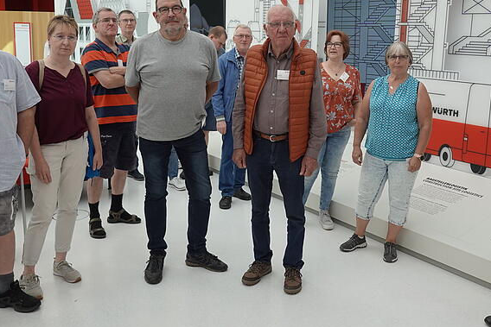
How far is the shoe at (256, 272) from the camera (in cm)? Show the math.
Edge pixels: (242, 284), (270, 262)
Physical size across the line of sight ~ 23.2 cm
Size in the image = sqrt((270 - 242)**2 + (284 - 262)**2) = 36 px
Focal length ~ 540 px
Distance from the camera = focal length * physical size / size in the image = 540 * 23.2 / 36 = 348.0 cm
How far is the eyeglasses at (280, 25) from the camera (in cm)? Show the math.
Edge pixels: (264, 25), (296, 26)
Physical size across the line of sight ~ 18.7 cm
Size in the image = sqrt((296 - 264)**2 + (26 - 25)**2) = 32 px
Distance from the camera = focal length * physical size / size in the image = 540 * 18.7 / 32 = 315.6 cm
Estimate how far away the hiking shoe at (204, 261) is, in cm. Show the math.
Edge pixels: (186, 256), (227, 266)
Physical size across the line of sight ~ 29.3 cm
Size in the image = sqrt((227 - 186)**2 + (266 - 256)**2) = 42 px
Distance from the camera = focal length * physical size / size in the image = 540 * 29.3 / 42 = 376.7 cm
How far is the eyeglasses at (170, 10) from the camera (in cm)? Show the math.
Edge pixels: (155, 10), (185, 9)
Physical size across the line of sight ~ 18.3 cm
Size in the image = sqrt((185 - 155)**2 + (10 - 9)**2) = 30 px
Distance from the camera = focal length * physical size / size in the image = 540 * 18.3 / 30 = 329.4 cm
